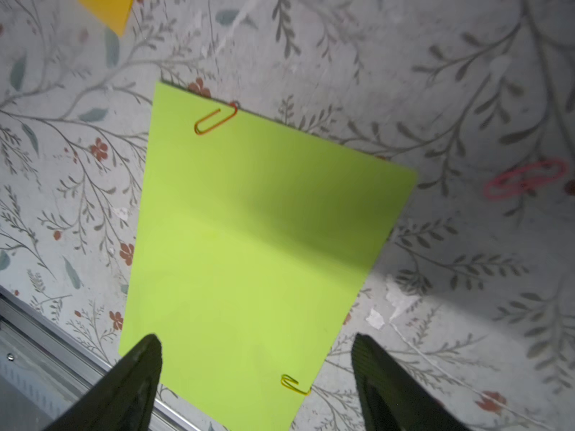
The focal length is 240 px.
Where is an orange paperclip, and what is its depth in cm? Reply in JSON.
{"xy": [214, 120], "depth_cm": 13.8}
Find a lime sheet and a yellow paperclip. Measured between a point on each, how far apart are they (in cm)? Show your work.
Lime sheet: pixel (254, 242), depth: about 14.6 cm
Yellow paperclip: pixel (293, 384), depth: about 16.0 cm
Offset across the image: about 9.3 cm
Depth offset = 16.0 - 14.6 = 1.4 cm
Total distance = sqrt(offset across the image^2 + depth offset^2) = sqrt(9.3^2 + 1.4^2) = 9.4 cm
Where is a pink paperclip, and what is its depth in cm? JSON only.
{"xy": [525, 180], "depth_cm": 10.0}
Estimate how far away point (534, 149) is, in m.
0.10
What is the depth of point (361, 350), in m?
0.09
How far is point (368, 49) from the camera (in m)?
0.11
